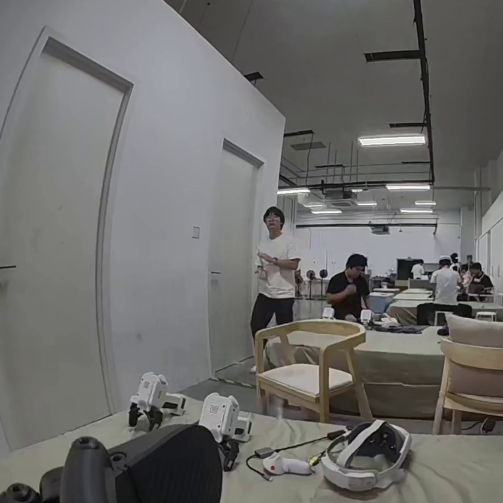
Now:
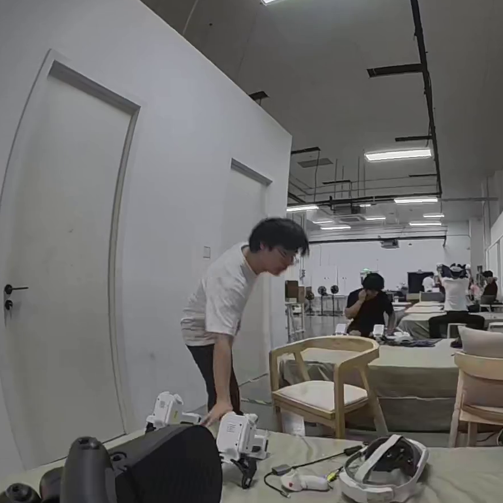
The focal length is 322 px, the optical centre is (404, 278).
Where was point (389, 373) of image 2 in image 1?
[375, 358]
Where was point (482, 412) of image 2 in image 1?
[467, 400]
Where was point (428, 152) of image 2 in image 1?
[422, 139]
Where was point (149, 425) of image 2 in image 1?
[133, 406]
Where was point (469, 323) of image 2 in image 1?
[456, 311]
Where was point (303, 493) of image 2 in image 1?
[285, 476]
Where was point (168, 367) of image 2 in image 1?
[154, 347]
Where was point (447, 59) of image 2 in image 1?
[445, 47]
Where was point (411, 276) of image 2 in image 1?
[400, 262]
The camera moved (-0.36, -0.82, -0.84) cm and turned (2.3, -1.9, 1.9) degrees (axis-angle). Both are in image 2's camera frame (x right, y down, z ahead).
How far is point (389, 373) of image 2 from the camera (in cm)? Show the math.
Match in image 1: (375, 358)
Lens distortion: small
Corrected for the turn = (375, 358) rotated by (-2.3, 1.9, -1.9) degrees = (388, 372)
Disparity in x = 388 - 389 = -1 px, too small to triangulate
Depth by eye: about 205.1 cm
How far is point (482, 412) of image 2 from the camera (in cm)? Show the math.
Match in image 1: (467, 400)
Lens distortion: too large to triangulate
Depth by eye: about 141.3 cm
